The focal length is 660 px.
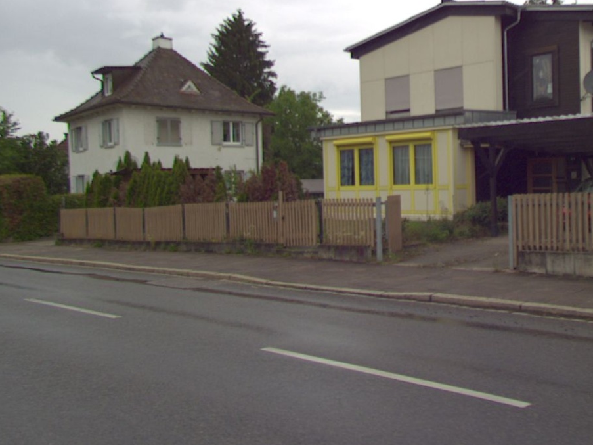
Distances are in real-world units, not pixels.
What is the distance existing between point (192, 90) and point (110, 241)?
1690 centimetres

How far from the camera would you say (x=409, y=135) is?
21.3 metres

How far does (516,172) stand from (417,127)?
426 cm

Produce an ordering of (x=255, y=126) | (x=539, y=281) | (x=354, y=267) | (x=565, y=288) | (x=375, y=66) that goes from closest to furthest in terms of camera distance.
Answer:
(x=565, y=288) < (x=539, y=281) < (x=354, y=267) < (x=375, y=66) < (x=255, y=126)

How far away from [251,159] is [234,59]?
1172 inches

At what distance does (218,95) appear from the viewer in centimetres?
3750

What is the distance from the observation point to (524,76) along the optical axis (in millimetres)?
21762

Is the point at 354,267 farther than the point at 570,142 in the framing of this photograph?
No

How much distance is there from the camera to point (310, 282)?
11526mm

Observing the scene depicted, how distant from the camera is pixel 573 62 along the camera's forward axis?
20.4 meters

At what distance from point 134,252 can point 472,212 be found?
1045cm

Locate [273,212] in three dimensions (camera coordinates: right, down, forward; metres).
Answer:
(-0.50, -0.22, 15.54)

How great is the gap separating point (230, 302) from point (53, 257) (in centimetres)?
630

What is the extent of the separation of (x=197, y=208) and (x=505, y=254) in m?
8.42

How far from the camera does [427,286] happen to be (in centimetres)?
1020

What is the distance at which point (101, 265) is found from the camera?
55.2 ft

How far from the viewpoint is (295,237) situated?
587 inches

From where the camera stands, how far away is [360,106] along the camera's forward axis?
26058mm

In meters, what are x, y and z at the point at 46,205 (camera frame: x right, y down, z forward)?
(-10.02, -0.71, 28.31)

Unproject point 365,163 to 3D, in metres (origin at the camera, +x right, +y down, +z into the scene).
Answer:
(2.46, -2.04, 23.18)

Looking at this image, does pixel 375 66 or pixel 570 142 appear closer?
pixel 570 142

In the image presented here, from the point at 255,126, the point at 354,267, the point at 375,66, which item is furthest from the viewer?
the point at 255,126
